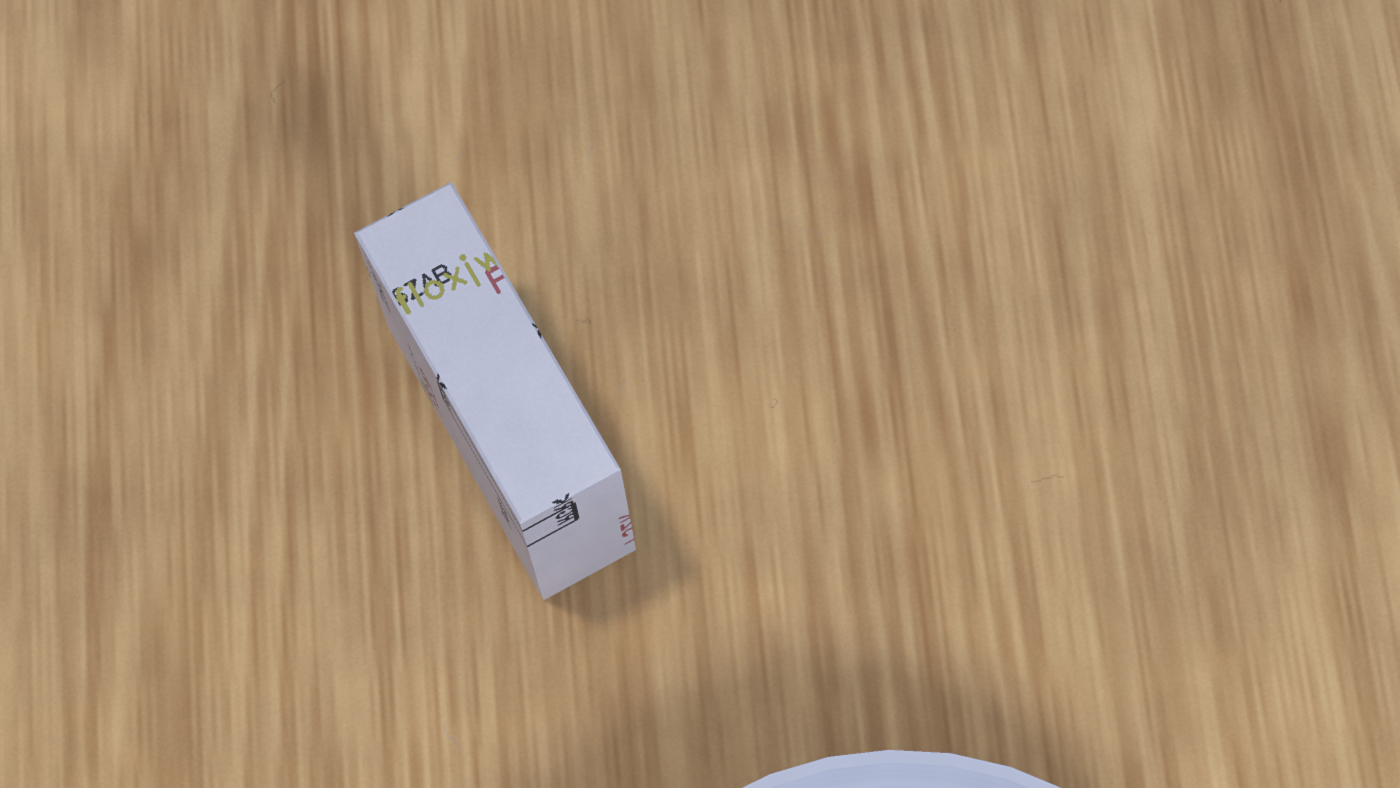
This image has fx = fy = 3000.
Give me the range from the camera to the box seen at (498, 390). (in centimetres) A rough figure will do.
73
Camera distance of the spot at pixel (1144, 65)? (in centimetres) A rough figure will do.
83
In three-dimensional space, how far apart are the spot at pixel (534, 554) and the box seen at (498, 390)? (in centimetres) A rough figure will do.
4
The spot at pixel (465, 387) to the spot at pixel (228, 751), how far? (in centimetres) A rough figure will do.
12
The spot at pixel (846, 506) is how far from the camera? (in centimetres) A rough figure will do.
79
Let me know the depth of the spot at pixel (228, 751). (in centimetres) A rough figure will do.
77
